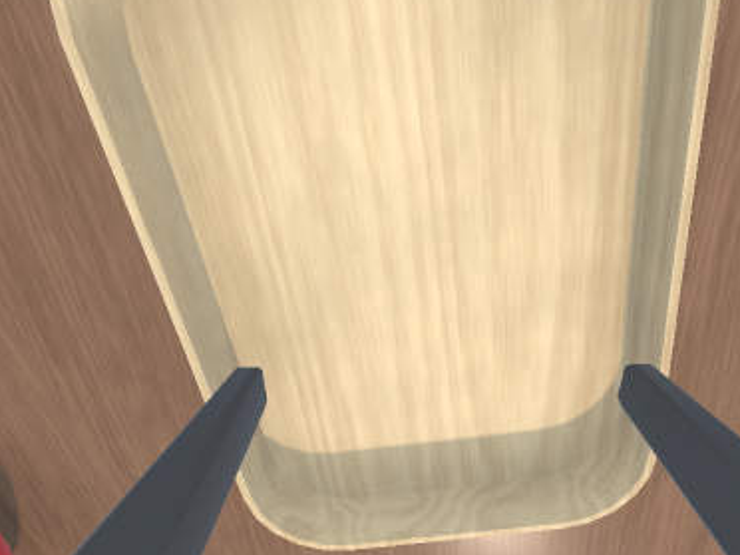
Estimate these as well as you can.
Q1. From this vantage point, how far off is the tray at (408,195), in mm? Answer in JSON.
A1. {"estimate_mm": 170}

Q2. how far away is the point at (12,510) from the camera in this shot
I need it in mm. Answer in JSON.
A2. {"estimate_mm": 252}

Q3. Camera-to-point at (4,205) range, in mm? Answer in JSON.
A3. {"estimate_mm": 189}

Q4. How far is the point at (12,510) away from the tray at (408,195), in mm? Answer in JSON.
A4. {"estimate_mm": 280}

Q5. hey which is further back, the point at (546,24) or the point at (396,355)
Answer in JSON.
A5. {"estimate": "point at (396,355)"}

Q6. closest to cam between the point at (277,203) and the point at (404,404)? Answer in JSON.
A6. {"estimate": "point at (277,203)"}

Q7. Estimate how far from the lens the point at (150,189) is. I need it in mm. Answer in JSON.
A7. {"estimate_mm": 159}

Q8. What is the direct line distance between the point at (396,355) and the point at (277,203), in mm? Answer in JSON.
A8. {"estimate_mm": 83}

